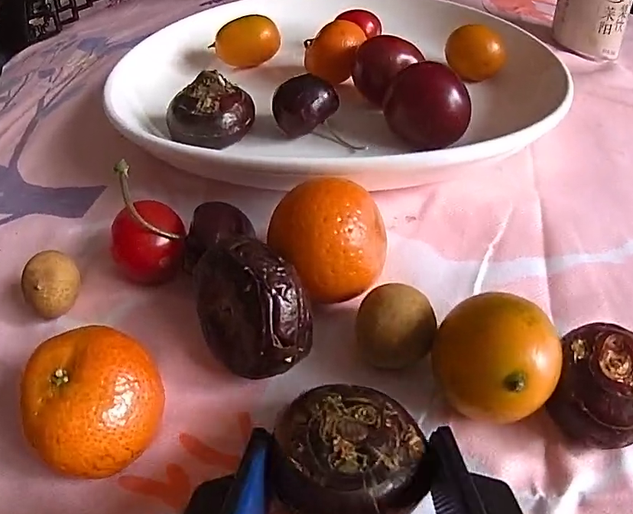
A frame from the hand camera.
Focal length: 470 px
Say the depth of the surface at (504, 165). (Unit: metres) Use a full sentence.
The surface at (504, 165) sits 0.209 metres from the camera.
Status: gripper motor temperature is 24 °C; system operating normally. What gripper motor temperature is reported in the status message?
The reported gripper motor temperature is 24 °C.
Of the point at (148, 244) and the white plate at (148, 76), which sits deeper in the scene? Use a full sentence.
Between the point at (148, 244) and the white plate at (148, 76), the greater distance from the camera belongs to the white plate.
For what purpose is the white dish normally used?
Serving or holding food.
So how far away from us is the kumquat at (496, 355) in this picture in metres? Use a full sentence.
In this image, the depth of the kumquat at (496, 355) is roughly 0.107 metres.
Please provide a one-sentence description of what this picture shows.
Assorted small orange, red, brown and dark purple produce items lie on a pink patterned cloth and on a white oval dish, with a dark gripper holding a round brown item at the bottom edge.
